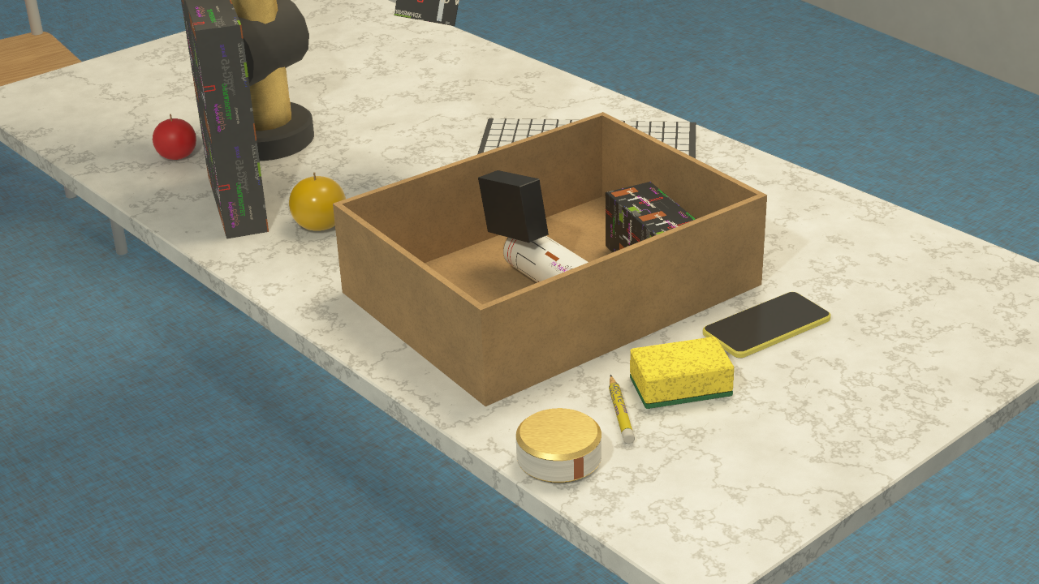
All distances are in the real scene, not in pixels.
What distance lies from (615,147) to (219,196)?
50.8 centimetres

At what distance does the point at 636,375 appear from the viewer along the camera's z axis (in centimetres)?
158.0

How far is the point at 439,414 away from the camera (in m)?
1.566

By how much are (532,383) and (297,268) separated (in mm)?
391

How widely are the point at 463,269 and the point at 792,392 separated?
449 mm

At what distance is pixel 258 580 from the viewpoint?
266.3cm

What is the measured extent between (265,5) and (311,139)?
20.9 centimetres

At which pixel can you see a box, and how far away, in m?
(513, 206), 1.735 m

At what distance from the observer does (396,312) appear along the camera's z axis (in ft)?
5.511

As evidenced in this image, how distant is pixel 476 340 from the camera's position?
154.3cm

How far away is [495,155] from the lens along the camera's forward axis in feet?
6.010

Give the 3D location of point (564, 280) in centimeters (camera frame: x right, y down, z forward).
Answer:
(4.7, -1.2, 156.9)

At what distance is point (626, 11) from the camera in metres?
5.041

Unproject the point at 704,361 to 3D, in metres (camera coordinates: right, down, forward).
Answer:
(0.195, 0.073, 1.569)

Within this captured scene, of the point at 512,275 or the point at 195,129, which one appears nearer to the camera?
the point at 512,275

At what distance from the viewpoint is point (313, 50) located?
2.453 meters

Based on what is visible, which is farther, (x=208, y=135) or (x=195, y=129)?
(x=195, y=129)

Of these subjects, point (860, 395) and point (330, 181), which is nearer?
point (860, 395)
